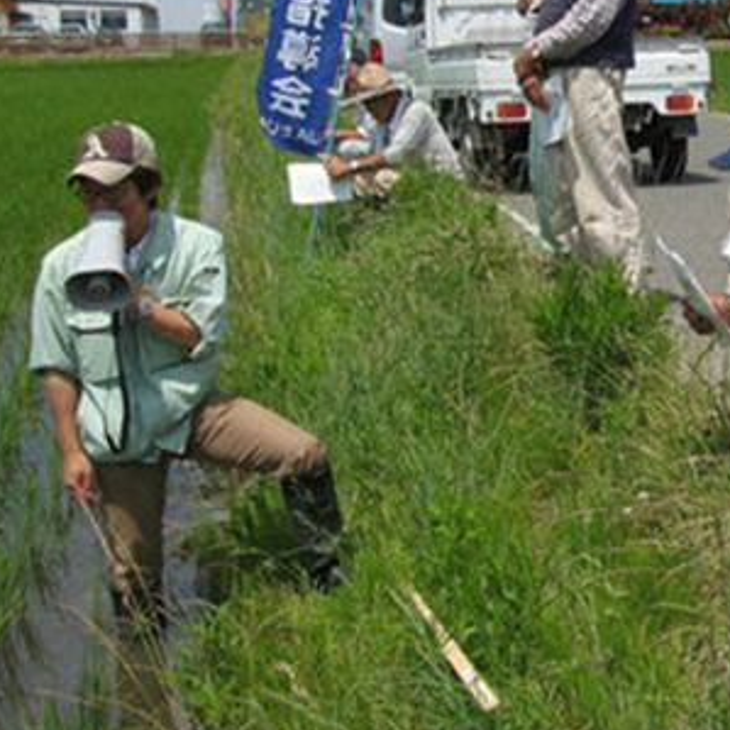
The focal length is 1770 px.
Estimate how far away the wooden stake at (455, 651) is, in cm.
292.2
